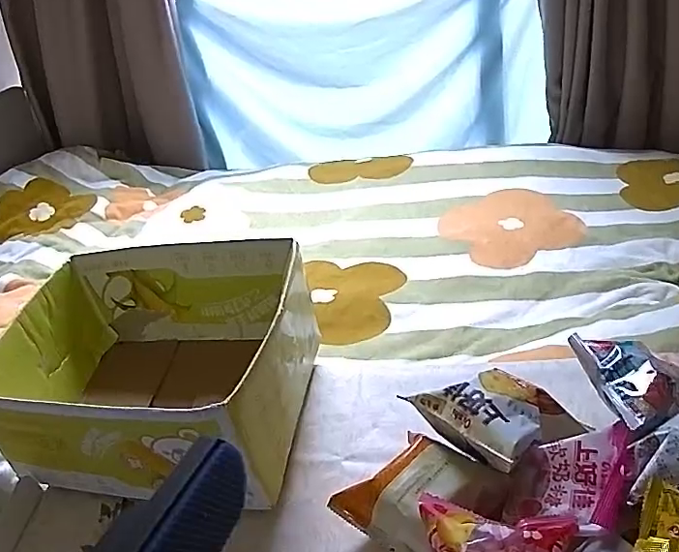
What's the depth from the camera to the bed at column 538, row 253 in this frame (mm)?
About 1065mm.
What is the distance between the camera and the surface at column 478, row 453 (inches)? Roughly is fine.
16in from the camera.
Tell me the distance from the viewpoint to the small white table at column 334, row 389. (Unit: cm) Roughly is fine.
Estimated at 60cm.
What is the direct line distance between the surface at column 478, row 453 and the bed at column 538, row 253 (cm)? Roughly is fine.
About 73cm, straight-line.
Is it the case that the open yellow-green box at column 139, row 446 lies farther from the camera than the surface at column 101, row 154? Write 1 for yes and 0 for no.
0
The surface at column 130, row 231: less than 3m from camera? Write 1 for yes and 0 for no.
1
